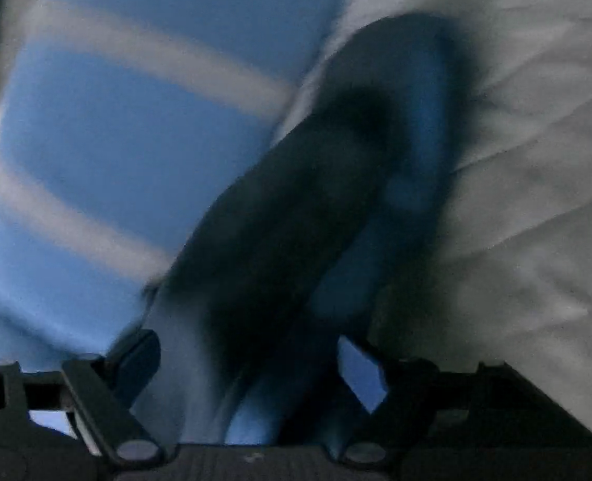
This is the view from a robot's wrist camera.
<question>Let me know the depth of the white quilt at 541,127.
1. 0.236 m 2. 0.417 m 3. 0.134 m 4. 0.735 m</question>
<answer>3. 0.134 m</answer>
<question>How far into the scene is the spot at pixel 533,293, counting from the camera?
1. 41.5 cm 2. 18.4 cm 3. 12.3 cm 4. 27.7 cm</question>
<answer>3. 12.3 cm</answer>
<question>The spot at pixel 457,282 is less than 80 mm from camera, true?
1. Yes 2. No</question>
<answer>2. No</answer>
